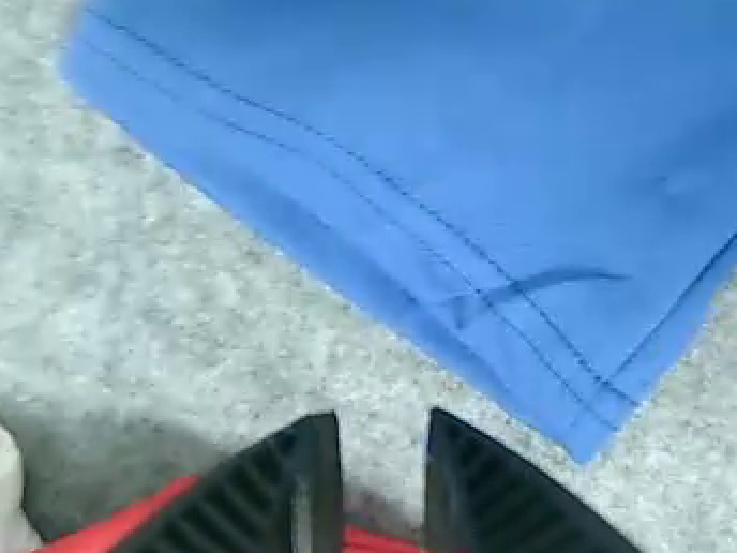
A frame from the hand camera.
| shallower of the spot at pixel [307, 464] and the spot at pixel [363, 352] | The spot at pixel [307, 464] |
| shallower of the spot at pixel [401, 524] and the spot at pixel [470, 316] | The spot at pixel [470, 316] |
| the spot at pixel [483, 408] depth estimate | 23.5 centimetres |
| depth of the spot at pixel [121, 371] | 25.2 centimetres |
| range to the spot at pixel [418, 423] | 24.1 centimetres |
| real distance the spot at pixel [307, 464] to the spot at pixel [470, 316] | 9.6 centimetres |
